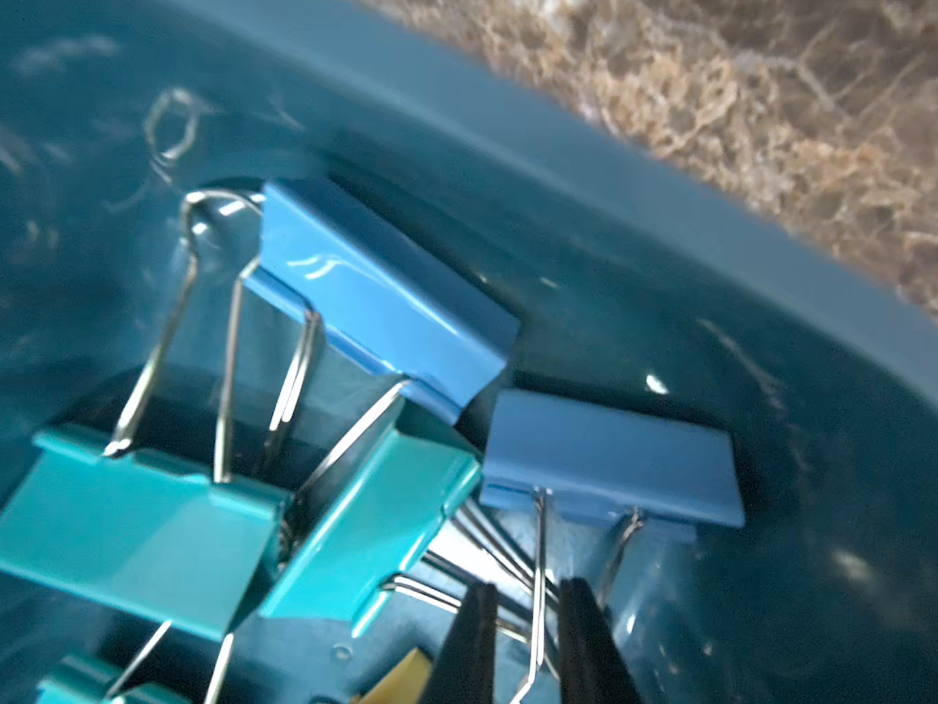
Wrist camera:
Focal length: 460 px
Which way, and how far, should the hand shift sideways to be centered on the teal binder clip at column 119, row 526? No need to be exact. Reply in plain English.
8 centimeters left to line up with the teal binder clip at column 119, row 526.
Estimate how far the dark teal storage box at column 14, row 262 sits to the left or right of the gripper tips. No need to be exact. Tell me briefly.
Something like 9 centimeters left.
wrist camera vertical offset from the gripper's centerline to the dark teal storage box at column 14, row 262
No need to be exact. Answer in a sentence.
That's 7 centimeters up, gripper frame.
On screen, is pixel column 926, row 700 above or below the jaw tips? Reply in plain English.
In the frame, pixel column 926, row 700 is below the jaw tips.
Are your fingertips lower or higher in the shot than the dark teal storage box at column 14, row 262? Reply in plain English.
The fingertips are lower in the shot.
